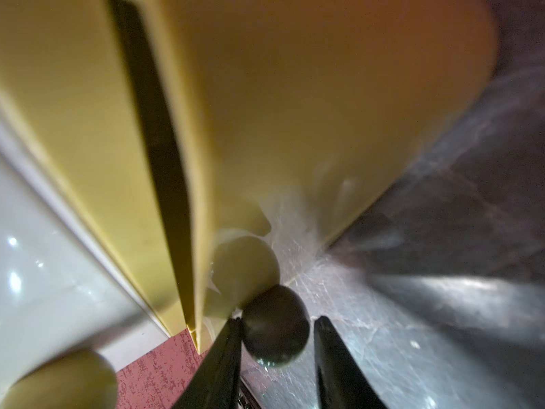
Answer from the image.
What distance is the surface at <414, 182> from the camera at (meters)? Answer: 0.067 m.
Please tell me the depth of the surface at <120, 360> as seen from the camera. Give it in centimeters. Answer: 12.6 cm.
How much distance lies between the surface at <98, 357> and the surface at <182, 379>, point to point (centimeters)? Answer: 73.7 cm.
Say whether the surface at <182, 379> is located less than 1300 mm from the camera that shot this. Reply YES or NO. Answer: YES.
